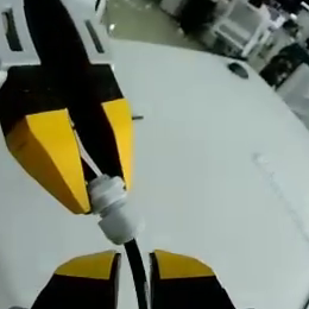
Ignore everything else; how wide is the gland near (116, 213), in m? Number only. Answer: 0.016
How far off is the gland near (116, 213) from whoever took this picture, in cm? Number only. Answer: 11.1
